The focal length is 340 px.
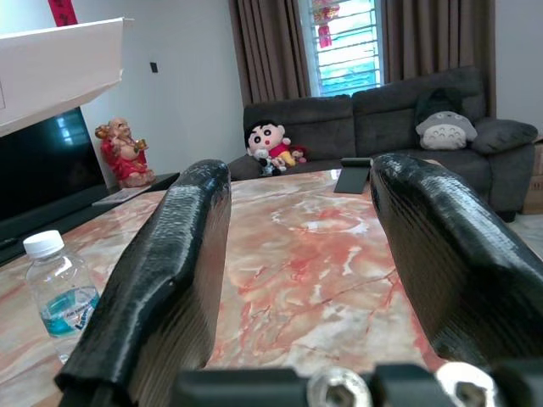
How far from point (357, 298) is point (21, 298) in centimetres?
47.9

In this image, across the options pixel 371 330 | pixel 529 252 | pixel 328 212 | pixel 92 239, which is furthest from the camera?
pixel 92 239

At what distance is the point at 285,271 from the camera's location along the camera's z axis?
436mm

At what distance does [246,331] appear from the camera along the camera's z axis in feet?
1.111

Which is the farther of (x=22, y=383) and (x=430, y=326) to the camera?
(x=22, y=383)

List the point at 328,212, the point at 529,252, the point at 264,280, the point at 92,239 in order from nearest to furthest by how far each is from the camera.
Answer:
the point at 529,252 → the point at 264,280 → the point at 328,212 → the point at 92,239

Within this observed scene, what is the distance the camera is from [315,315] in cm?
34.3

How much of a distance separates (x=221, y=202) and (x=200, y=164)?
0.48 inches

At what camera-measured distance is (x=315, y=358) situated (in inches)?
11.39

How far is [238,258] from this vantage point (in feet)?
1.633

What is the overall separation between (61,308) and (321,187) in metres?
0.562

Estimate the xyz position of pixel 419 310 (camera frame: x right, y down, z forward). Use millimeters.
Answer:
(34, 25, 76)

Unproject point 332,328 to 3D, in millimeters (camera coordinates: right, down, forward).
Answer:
(59, 121, 320)

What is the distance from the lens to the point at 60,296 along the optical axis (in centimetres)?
31.2

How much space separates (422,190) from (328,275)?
359mm

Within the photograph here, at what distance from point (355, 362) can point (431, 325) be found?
0.768 ft

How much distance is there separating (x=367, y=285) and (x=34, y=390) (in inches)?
13.24

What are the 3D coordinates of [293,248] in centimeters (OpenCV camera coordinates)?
(3.6, 7.2, 49.5)

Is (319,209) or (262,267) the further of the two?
(319,209)

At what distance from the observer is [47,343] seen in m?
0.378

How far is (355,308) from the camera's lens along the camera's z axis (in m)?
0.342

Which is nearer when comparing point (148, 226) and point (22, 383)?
point (148, 226)

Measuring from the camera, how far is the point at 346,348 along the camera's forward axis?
0.963ft
